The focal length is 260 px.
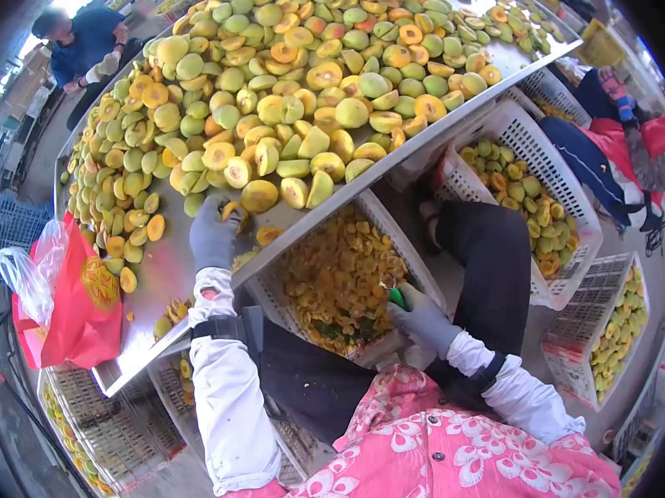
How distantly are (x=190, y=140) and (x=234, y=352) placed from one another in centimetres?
45.3

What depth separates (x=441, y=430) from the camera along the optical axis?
24.3 centimetres

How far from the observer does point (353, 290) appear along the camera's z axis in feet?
2.038

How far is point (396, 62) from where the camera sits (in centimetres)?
43.6

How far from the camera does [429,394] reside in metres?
0.360

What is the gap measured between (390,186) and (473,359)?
59.7 cm

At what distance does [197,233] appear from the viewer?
0.367 metres

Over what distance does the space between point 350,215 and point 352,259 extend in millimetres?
151

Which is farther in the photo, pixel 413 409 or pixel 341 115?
pixel 341 115

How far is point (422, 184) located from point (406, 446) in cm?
73.2

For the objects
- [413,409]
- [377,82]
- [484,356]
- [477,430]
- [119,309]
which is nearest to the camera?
[477,430]

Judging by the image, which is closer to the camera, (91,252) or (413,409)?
(413,409)

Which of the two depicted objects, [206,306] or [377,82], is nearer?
[206,306]

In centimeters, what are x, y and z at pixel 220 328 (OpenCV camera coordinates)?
(-14.7, 10.4, 30.1)

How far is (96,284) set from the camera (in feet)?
1.199

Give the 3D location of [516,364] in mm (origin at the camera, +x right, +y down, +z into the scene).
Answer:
(271, 162, 272)

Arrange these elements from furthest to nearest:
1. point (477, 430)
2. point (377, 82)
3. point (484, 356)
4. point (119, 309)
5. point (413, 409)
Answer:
1. point (119, 309)
2. point (377, 82)
3. point (413, 409)
4. point (484, 356)
5. point (477, 430)

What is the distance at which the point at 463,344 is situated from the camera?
314 mm

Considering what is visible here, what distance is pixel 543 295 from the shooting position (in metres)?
0.497

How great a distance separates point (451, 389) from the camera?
34.6cm

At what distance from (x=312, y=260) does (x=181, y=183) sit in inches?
16.05

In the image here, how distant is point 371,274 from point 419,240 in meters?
0.192

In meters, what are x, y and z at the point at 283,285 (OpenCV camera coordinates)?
(-0.144, 0.106, 0.740)
